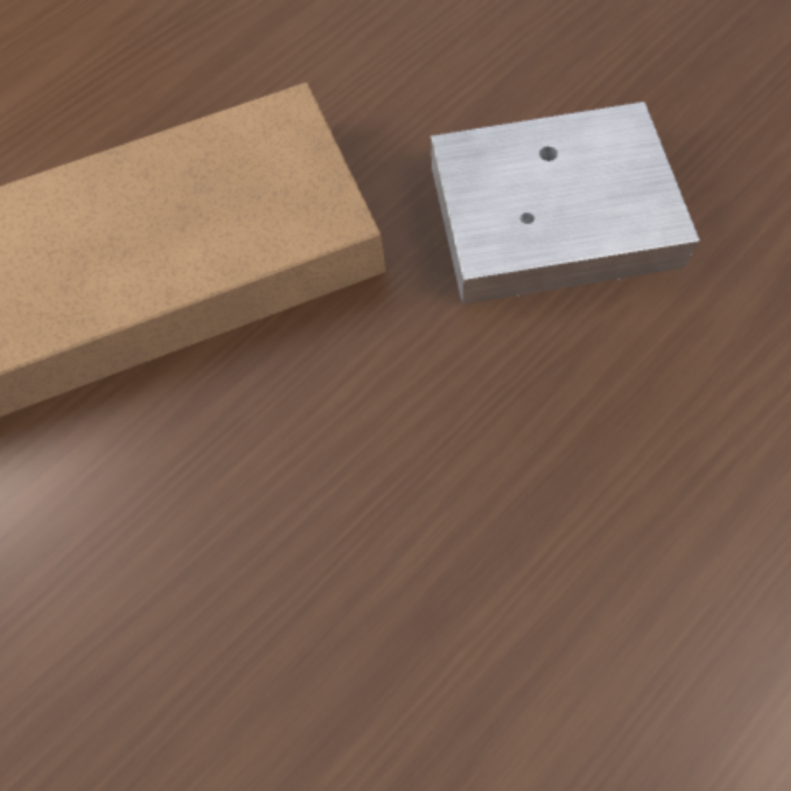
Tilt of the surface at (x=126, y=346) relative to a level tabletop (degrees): 90
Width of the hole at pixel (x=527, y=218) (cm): 0.5
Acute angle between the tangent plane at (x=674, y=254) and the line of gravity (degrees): 0
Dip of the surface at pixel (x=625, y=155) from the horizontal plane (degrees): 0
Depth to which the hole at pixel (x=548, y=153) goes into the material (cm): 0.6
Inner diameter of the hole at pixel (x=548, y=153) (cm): 0.7
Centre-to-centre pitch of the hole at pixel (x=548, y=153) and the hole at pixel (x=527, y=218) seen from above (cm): 3.2
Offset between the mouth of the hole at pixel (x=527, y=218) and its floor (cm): 0.4
